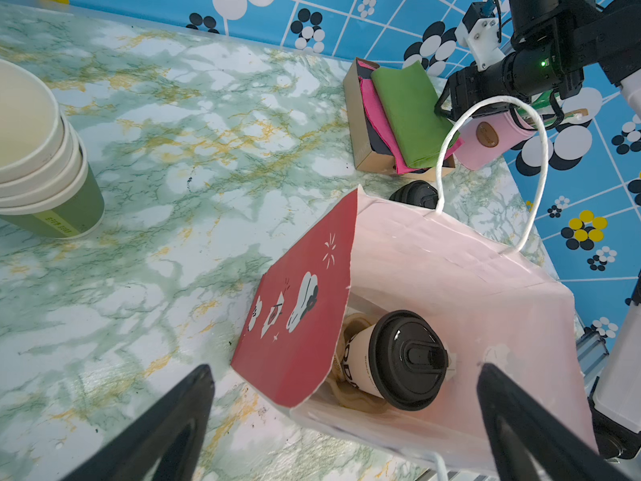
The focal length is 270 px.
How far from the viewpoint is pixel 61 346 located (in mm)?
298

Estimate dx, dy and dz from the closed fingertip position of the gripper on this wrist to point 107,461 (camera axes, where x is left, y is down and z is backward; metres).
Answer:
(0.052, -0.002, 0.033)

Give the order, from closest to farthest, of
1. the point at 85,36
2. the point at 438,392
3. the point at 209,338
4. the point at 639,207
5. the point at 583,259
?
1. the point at 438,392
2. the point at 209,338
3. the point at 85,36
4. the point at 639,207
5. the point at 583,259

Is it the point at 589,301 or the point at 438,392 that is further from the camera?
the point at 589,301

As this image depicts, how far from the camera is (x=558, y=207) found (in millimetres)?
656

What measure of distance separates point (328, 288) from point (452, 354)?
220 mm

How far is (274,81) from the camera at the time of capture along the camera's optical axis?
0.484m

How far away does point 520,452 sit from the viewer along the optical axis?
77 millimetres

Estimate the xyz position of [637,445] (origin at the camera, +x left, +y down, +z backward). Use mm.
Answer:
(-428, 259, -342)

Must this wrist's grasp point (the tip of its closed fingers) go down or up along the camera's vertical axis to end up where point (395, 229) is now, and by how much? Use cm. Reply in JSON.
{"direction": "up", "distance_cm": 5.3}

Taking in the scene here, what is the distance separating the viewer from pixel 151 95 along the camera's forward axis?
39.7cm

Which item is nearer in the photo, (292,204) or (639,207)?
(292,204)

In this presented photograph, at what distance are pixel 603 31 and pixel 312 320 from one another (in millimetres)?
368

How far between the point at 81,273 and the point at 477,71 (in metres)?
0.551

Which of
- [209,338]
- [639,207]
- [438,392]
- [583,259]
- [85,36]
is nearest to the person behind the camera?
[438,392]

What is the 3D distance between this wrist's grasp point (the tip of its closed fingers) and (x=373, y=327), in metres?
0.200

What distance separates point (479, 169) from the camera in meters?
0.632

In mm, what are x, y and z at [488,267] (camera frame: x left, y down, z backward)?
(-143, 21, -217)

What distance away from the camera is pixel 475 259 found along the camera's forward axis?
0.696 ft

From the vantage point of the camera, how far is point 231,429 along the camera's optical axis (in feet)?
1.069

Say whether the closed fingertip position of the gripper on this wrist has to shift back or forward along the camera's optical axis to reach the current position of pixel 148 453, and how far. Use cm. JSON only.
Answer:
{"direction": "back", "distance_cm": 2.4}

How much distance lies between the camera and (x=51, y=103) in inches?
8.09

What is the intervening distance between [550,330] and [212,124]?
0.473 meters

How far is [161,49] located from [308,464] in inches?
22.92

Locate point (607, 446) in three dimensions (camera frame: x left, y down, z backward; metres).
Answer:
(-0.397, 0.268, -0.354)

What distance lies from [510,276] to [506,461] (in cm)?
17.9

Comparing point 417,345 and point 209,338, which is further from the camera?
point 209,338
